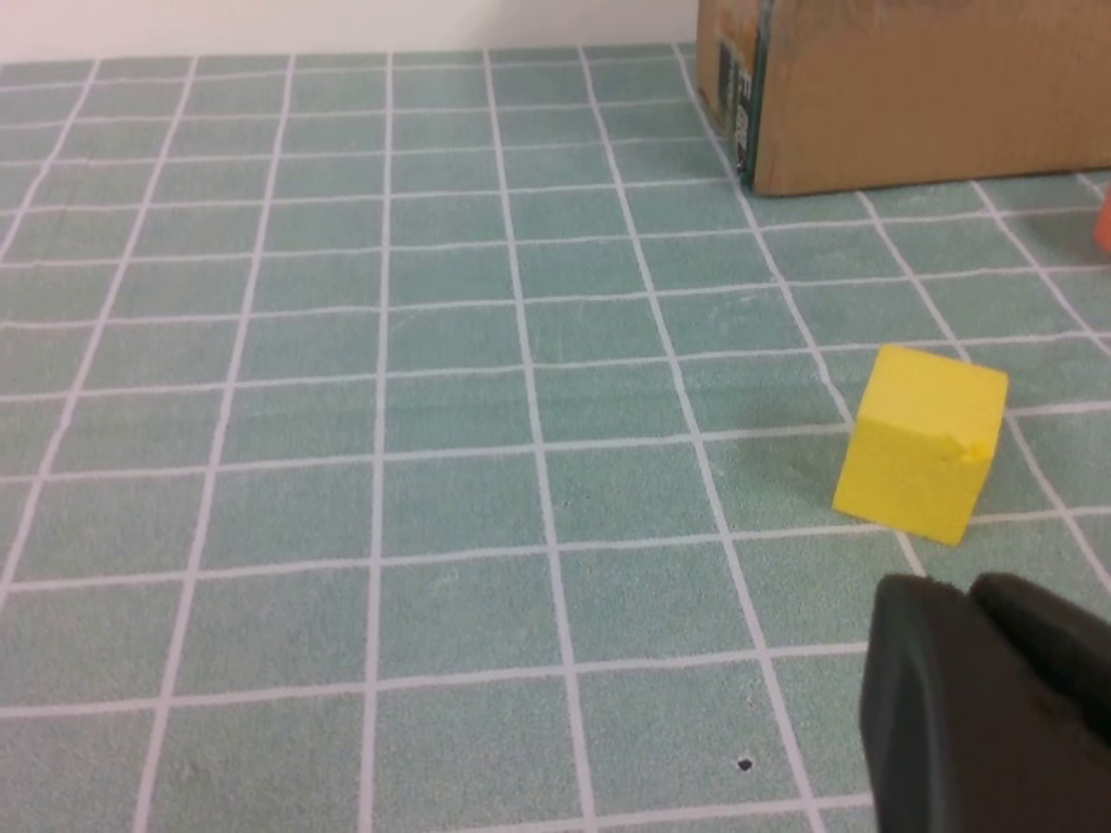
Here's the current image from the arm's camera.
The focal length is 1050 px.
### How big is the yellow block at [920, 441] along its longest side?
~4.9 cm

